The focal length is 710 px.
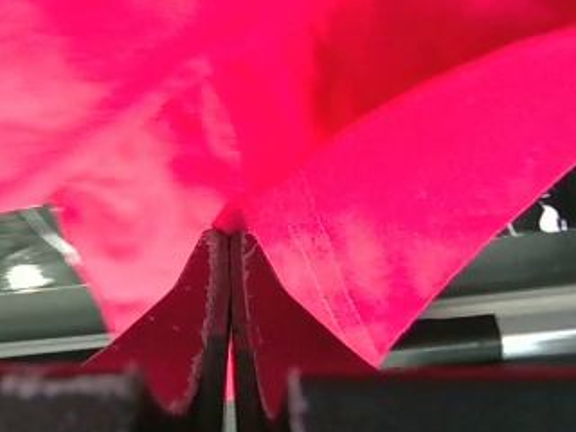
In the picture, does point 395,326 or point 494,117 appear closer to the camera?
point 494,117

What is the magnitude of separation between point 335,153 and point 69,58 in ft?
0.243

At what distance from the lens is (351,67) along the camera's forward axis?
178mm

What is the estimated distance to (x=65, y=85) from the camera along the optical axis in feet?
0.603

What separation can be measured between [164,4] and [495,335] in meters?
0.156

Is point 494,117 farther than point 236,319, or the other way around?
point 494,117

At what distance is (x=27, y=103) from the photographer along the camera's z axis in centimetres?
18.6

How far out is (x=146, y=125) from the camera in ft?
0.632

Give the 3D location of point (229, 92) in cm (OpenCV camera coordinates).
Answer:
(-1.6, -3.3, 18.5)

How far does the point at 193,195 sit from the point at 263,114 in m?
0.034

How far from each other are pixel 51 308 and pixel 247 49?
0.419 ft

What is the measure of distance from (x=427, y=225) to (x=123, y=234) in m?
0.092

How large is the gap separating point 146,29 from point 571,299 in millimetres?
166

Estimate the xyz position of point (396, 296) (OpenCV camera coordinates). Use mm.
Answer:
(28, 21, 190)

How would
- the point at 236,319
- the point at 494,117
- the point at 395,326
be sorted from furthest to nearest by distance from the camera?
the point at 395,326 > the point at 494,117 > the point at 236,319

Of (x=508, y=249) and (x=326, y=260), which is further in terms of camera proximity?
(x=508, y=249)

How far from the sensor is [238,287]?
112mm

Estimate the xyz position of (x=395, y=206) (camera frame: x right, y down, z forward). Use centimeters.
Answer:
(2.6, -0.3, 17.8)

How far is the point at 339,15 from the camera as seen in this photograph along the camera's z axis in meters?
0.171

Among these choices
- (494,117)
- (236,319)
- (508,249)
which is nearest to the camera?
(236,319)

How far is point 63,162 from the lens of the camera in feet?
0.652

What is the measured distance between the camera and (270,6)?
170mm

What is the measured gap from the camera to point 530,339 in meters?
0.244
